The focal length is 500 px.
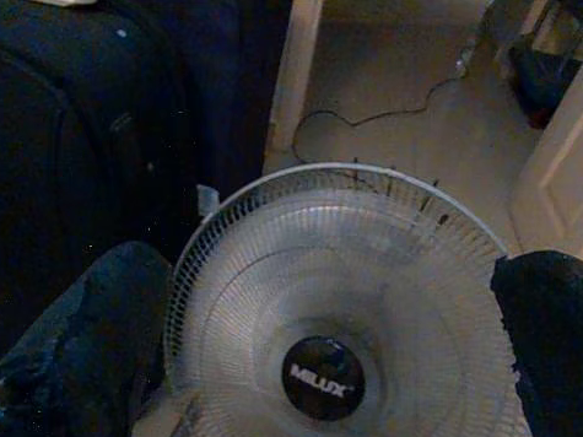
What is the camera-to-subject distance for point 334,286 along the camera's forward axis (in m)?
0.500

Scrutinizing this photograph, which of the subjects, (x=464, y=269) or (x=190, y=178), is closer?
(x=464, y=269)

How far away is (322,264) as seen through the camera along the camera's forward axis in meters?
0.504

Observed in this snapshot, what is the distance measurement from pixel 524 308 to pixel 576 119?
48.66 inches

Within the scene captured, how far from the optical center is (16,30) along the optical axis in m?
0.435

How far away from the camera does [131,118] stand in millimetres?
508

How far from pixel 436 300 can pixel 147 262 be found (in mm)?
412

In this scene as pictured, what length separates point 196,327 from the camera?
56.7cm

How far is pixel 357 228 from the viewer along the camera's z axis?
488 millimetres

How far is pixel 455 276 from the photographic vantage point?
0.457 meters

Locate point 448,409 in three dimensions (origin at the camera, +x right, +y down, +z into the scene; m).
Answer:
(0.154, 0.187, 0.481)

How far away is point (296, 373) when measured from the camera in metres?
0.499

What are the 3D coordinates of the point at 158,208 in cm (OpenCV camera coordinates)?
(-16.1, -1.2, 60.9)

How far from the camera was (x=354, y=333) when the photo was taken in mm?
495

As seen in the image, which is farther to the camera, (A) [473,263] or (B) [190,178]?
(B) [190,178]

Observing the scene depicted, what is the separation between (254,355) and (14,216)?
282 mm

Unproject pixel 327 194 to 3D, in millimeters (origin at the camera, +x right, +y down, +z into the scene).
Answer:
(35, -23, 494)

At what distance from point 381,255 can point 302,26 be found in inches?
31.76

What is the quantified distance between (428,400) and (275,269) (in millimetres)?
202

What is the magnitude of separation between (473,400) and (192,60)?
0.498 metres
